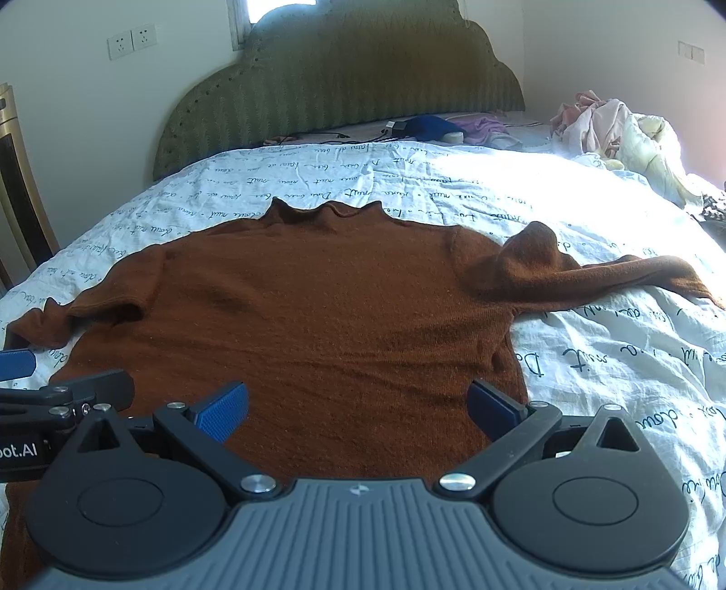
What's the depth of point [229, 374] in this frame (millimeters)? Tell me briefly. 241 mm or so.
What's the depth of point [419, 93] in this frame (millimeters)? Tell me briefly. 1353 mm or so.
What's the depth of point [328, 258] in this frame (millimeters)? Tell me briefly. 365 mm or so.
